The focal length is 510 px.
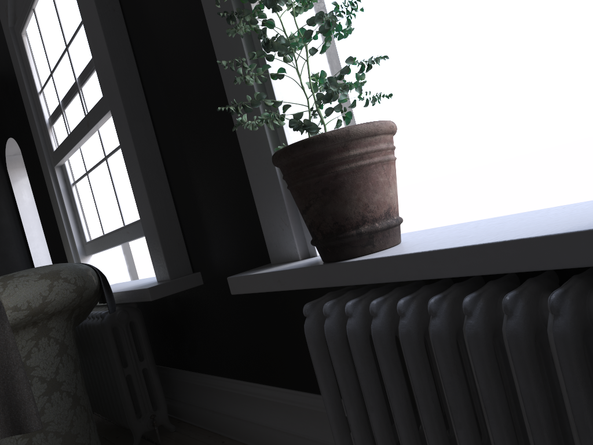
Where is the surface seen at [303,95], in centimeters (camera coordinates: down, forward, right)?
(-52, 194, 3)

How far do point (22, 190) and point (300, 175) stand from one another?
5.36 metres

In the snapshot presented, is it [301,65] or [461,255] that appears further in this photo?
[301,65]

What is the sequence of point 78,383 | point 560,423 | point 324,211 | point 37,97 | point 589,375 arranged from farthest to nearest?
point 37,97 → point 78,383 → point 324,211 → point 560,423 → point 589,375

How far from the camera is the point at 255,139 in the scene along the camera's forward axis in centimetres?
183

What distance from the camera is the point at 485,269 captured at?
106 cm

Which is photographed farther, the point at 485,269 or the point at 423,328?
the point at 423,328

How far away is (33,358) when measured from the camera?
6.85ft

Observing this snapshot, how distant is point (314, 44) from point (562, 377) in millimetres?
1547

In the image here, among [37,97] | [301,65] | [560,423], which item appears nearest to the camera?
[560,423]

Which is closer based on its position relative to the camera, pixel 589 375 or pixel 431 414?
pixel 589 375

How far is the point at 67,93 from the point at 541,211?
10.2ft

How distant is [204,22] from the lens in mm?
2163

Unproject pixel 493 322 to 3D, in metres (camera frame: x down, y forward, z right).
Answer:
(0.18, 1.04, 0.40)

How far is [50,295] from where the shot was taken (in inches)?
78.6

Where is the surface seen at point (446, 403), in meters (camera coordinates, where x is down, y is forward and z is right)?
(0.40, 1.22, 0.35)

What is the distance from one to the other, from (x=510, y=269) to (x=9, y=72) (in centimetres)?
505

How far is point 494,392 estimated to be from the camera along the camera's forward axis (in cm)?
102

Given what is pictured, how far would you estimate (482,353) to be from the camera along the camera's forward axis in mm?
1016

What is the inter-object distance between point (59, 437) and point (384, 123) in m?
1.83

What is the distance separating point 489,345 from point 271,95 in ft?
3.66

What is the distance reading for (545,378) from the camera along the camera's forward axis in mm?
1008

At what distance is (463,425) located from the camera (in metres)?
1.09
